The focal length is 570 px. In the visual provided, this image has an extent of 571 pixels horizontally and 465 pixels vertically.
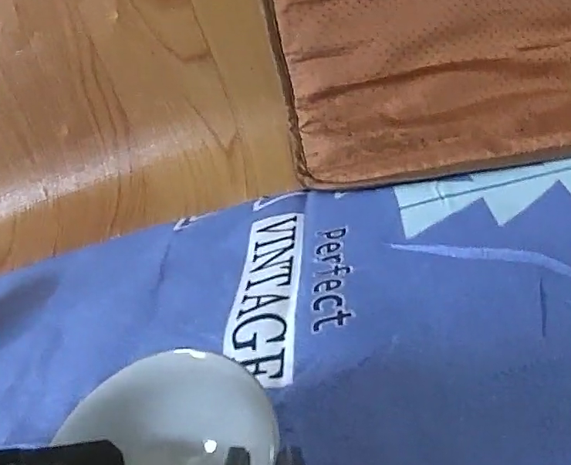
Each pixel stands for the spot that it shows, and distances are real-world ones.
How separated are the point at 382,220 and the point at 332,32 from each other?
0.163m

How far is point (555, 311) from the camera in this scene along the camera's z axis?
21.9cm

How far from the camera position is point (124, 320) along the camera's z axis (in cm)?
32.7

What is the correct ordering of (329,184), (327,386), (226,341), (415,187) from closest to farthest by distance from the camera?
(327,386) → (226,341) → (415,187) → (329,184)

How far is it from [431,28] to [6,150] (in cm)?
38.3

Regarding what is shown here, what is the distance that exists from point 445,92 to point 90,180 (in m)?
0.310

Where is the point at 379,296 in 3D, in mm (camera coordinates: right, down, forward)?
(44, 29, 269)

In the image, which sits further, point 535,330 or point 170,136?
point 170,136

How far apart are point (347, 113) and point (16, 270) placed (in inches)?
12.08

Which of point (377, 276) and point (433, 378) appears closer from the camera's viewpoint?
point (433, 378)

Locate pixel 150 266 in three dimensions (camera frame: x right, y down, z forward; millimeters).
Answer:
(-91, 22, 382)

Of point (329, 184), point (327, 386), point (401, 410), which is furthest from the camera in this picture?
point (329, 184)

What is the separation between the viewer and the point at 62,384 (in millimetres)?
286

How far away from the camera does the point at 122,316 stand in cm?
33.3

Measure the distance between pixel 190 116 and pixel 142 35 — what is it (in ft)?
0.264

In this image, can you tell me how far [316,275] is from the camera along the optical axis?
30.4cm

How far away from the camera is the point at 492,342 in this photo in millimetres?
217

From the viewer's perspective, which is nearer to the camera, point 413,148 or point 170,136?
point 413,148

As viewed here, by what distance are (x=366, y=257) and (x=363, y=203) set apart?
0.071m

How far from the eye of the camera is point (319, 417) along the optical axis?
0.211m

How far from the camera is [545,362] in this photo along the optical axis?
19.7 centimetres

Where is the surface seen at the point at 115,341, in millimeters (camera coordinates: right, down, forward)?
(-96, 60, 311)

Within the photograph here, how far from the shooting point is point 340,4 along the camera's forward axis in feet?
1.326
